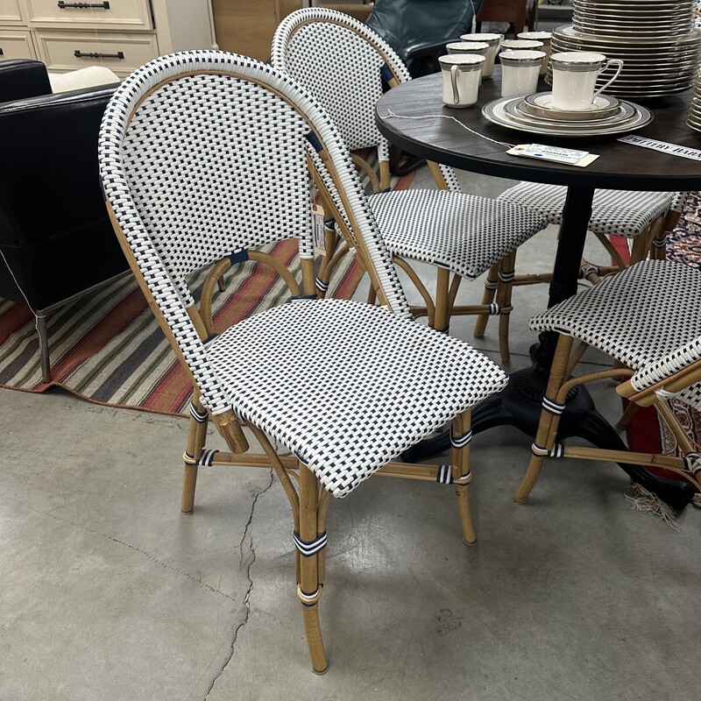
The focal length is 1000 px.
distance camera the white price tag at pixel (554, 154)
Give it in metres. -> 1.48 meters.
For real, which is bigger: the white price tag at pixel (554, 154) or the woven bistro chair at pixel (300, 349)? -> The woven bistro chair.
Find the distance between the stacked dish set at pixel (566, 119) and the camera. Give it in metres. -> 1.57 meters.
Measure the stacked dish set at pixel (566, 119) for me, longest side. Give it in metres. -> 0.27 meters.
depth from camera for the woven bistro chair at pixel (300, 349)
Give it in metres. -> 1.56 meters.
